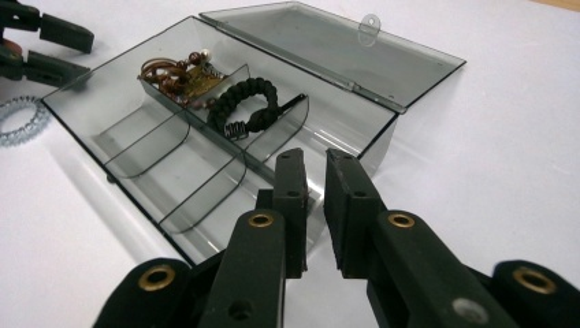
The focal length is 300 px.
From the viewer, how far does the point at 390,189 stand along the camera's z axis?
18.0 cm

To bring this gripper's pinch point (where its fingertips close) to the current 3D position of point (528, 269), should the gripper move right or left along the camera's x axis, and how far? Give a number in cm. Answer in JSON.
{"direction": "right", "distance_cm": 3.6}

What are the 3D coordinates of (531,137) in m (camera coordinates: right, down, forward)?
(0.160, -0.017, 0.195)

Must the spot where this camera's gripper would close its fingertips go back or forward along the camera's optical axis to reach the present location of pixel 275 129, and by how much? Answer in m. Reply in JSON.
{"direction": "forward", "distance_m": 0.074}

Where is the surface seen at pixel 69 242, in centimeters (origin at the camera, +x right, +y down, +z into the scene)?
(-13.2, 4.7, 17.6)

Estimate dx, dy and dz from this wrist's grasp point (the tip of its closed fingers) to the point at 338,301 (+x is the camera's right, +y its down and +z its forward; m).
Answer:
(0.015, 0.062, 0.034)

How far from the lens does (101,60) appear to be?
0.934 ft

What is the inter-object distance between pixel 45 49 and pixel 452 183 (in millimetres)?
390

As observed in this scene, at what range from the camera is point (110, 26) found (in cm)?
32.1

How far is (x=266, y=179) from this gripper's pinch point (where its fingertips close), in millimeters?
73

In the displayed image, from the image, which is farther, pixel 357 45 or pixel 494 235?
pixel 357 45

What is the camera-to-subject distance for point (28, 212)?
0.191m

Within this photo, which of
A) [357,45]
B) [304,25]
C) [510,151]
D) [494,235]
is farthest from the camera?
[304,25]

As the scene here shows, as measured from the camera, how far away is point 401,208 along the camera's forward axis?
0.565 ft

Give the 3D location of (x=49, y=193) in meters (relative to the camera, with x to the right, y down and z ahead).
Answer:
(-0.161, 0.020, 0.199)

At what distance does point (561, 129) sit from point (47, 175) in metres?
0.354

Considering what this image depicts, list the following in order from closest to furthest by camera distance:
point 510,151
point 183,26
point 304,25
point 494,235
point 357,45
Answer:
point 494,235, point 510,151, point 183,26, point 357,45, point 304,25

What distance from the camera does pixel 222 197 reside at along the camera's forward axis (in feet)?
0.591

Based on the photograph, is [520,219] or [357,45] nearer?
[520,219]

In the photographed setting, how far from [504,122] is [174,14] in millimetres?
332

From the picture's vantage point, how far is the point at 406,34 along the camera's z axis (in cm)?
27.2

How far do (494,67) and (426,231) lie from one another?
0.238 metres

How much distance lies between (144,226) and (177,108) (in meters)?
0.081

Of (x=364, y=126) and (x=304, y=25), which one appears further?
(x=304, y=25)

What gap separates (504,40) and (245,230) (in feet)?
0.986

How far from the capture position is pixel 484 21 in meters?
0.276

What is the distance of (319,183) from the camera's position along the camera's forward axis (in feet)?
0.605
